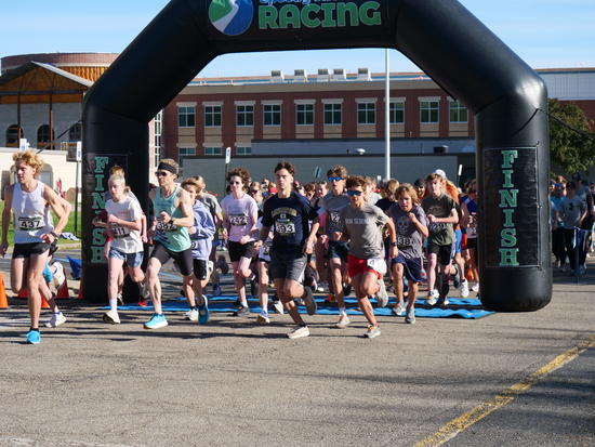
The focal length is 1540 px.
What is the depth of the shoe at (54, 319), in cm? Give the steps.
Edges: (45, 325), (64, 315)
Actual size across the line of sight ≈ 22.7 cm
Size in pixels = √((64 − 45)² + (325 − 315)²) = 21 px
Depth = focal length × actual size / size in pixels = 1540 × 22.7 / 21 = 1664.7 cm
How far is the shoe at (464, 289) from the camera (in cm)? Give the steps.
Edges: (465, 279), (465, 298)
Actual size across the line of sight ≈ 25.6 cm
Size in pixels = 298 − 279 = 19 px
Depth = focal length × actual size / size in pixels = 1540 × 25.6 / 19 = 2074.9 cm
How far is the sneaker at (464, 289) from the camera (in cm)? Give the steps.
Edges: (465, 279), (465, 298)
Actual size across the line of sight ≈ 25.3 cm
Size in pixels = 298 − 279 = 19 px
Depth = focal length × actual size / size in pixels = 1540 × 25.3 / 19 = 2050.6 cm
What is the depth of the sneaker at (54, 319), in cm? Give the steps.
Edges: (45, 325), (64, 315)
Actual size across the line of sight ≈ 22.7 cm
Size in pixels = √((64 − 45)² + (325 − 315)²) = 21 px
Depth = focal length × actual size / size in pixels = 1540 × 22.7 / 21 = 1664.7 cm
